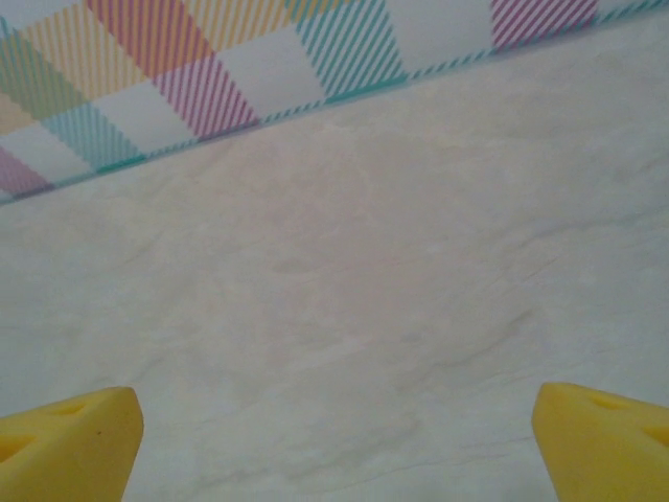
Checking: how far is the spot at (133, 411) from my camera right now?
Looks like 9.1 centimetres.
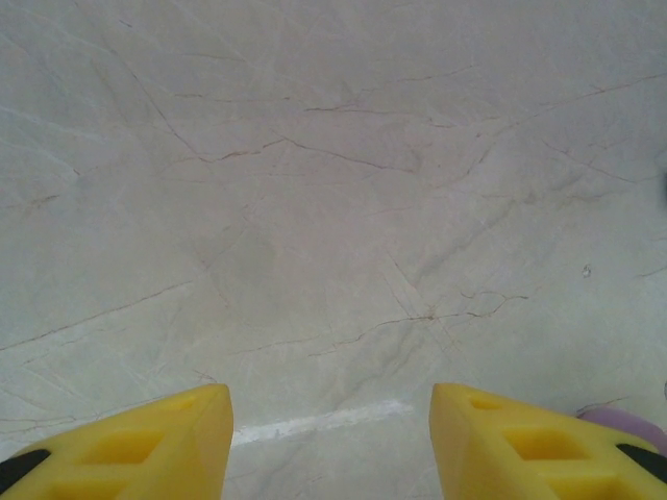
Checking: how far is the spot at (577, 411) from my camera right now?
Looks like 20.5 centimetres.
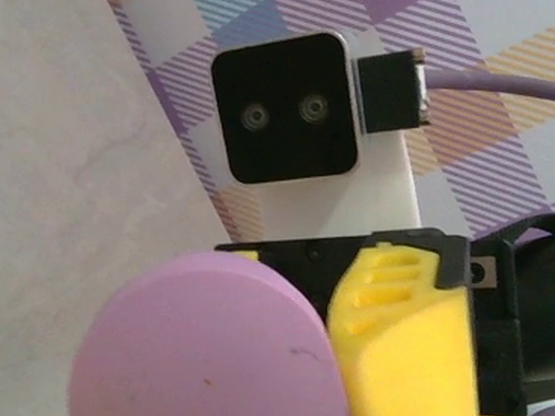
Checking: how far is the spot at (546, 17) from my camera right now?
Looks like 61.6 centimetres.
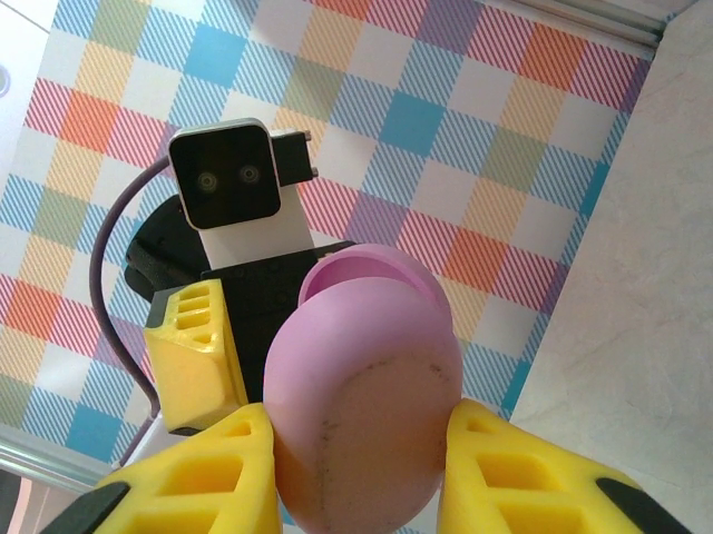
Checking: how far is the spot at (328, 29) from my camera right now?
Looks like 71.8 centimetres.
